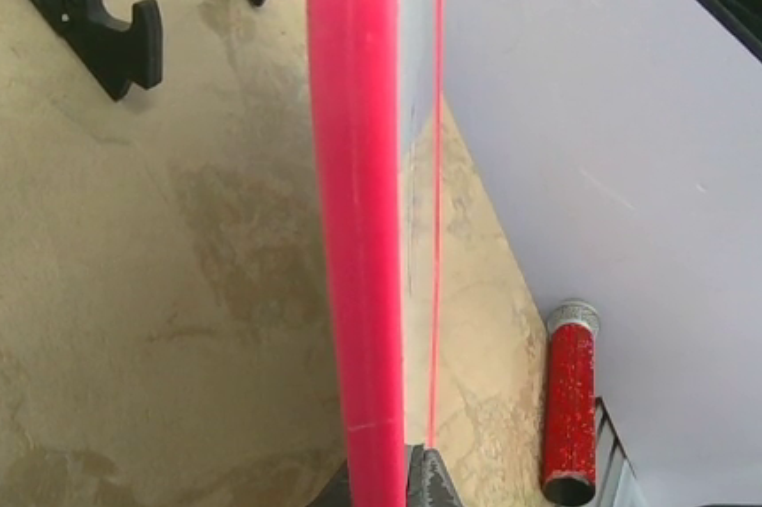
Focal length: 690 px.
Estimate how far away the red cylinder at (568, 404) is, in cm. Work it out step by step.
True size ≈ 4.1 cm
Endpoints: (545, 404), (595, 405)
Size in pixels = √((595 − 545)² + (405 − 404)²) = 50 px
Depth = focal length × true size / size in pixels = 690 × 4.1 / 50 = 56.6 cm
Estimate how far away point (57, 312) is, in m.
0.220
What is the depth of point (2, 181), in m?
0.218
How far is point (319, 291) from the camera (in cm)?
35.2
